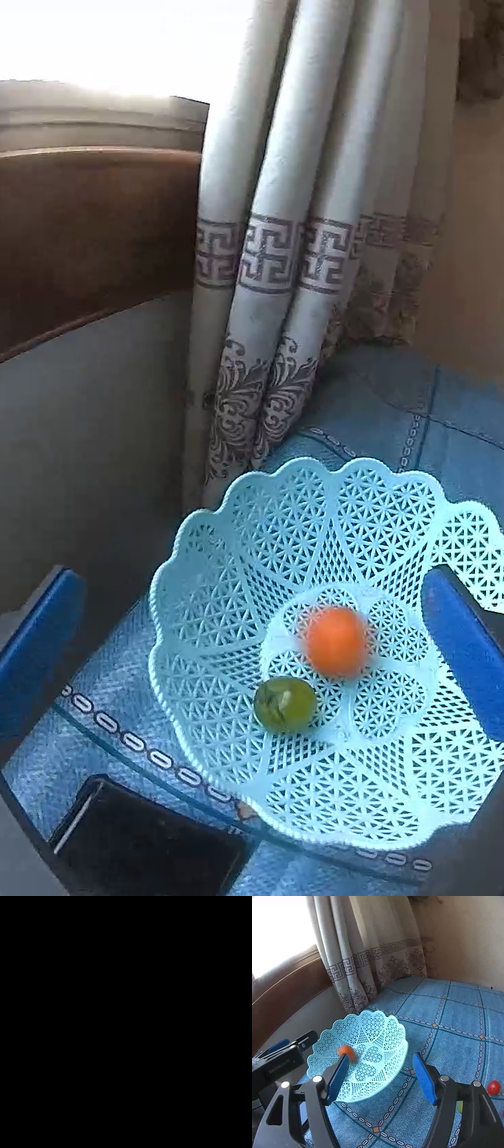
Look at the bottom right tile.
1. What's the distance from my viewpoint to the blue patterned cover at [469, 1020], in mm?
roughly 241 mm
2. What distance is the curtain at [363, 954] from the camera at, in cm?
roughly 33.8 cm
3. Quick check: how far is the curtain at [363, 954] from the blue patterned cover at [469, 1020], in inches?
roughly 14.4 in
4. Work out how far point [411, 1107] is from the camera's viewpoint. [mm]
roughly 151 mm
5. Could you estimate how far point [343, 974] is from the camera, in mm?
roughly 311 mm
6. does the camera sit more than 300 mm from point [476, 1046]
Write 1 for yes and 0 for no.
0
